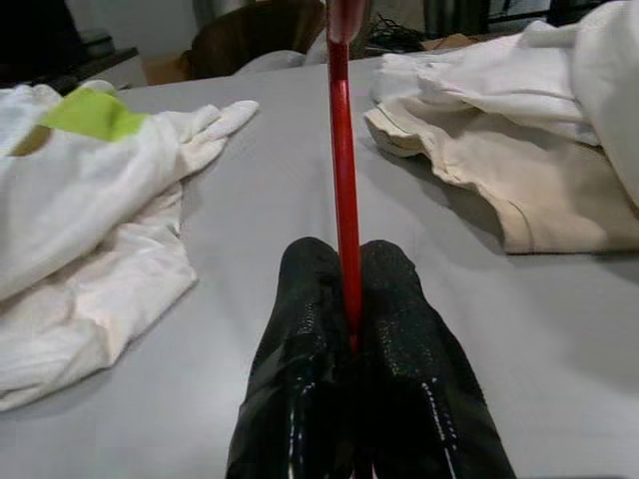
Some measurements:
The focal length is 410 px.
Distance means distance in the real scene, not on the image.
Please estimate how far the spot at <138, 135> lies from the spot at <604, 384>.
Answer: 33.9 centimetres
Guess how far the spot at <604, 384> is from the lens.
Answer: 16.1 centimetres
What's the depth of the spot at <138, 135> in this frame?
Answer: 32.2 centimetres
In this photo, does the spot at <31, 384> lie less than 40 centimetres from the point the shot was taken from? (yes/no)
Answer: yes
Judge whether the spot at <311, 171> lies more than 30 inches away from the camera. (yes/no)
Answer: no
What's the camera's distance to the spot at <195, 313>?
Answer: 22.8 centimetres
